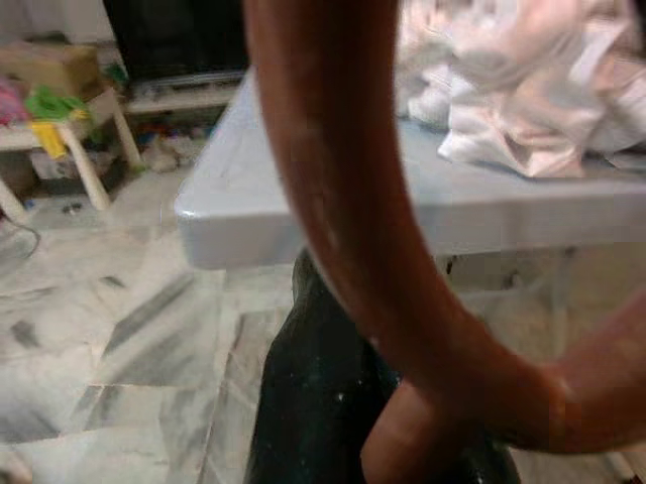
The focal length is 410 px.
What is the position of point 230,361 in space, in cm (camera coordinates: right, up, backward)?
(-24.4, -30.5, -103.8)

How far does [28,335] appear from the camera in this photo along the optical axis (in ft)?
3.814

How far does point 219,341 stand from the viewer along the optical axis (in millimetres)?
1096

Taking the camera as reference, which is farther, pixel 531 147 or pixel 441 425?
pixel 531 147

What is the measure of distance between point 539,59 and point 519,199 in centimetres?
7.8

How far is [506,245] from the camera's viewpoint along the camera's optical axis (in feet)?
0.781

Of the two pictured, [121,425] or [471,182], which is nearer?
[471,182]

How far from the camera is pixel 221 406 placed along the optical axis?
0.941m

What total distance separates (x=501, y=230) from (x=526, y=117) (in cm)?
6.6

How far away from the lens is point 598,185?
22.3cm

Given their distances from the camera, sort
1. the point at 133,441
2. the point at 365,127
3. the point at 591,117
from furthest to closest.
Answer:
the point at 133,441 → the point at 591,117 → the point at 365,127

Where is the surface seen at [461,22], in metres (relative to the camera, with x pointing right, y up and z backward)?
(0.080, 0.130, -0.245)

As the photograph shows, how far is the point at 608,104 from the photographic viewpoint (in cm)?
22.0

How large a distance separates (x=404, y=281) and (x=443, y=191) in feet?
0.623

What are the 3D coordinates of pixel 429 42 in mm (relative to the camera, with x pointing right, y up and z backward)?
(68, 133, -277)

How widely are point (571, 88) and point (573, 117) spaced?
1.6cm

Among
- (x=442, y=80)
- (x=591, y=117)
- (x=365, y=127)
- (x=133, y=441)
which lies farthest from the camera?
(x=133, y=441)

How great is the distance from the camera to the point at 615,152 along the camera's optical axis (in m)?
0.235

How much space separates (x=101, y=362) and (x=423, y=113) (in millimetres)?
1090

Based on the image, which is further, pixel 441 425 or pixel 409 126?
pixel 409 126

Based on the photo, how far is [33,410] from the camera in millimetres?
967

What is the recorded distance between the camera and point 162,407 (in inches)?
37.40

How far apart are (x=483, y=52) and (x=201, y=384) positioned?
962 millimetres
